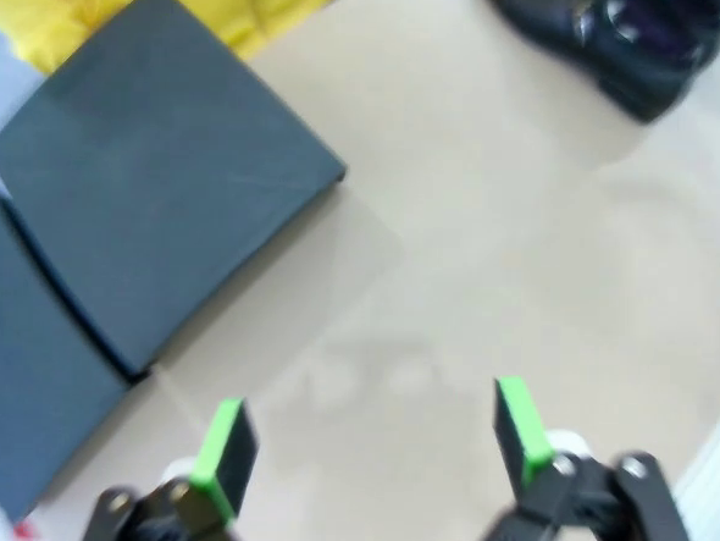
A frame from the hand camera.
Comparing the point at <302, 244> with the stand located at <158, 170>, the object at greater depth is the point at <302, 244>.
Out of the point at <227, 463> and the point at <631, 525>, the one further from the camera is the point at <227, 463>.
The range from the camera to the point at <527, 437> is 10.4 cm.
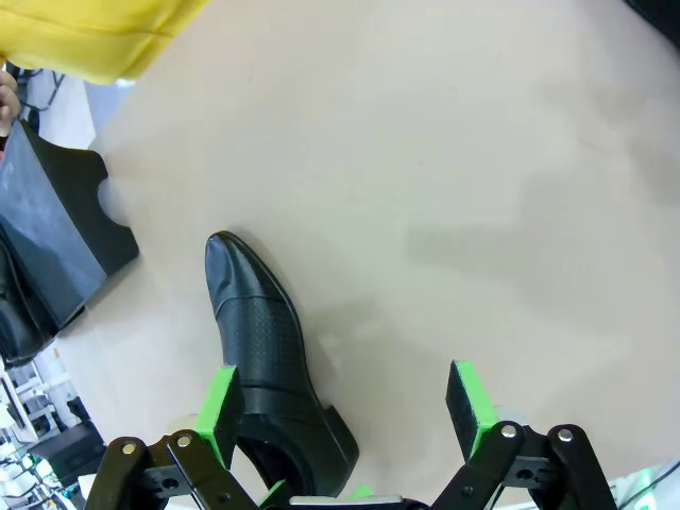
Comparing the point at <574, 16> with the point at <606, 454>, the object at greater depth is the point at <606, 454>.
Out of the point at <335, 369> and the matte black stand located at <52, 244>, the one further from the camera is the matte black stand located at <52, 244>.
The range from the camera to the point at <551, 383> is 26.9 cm.
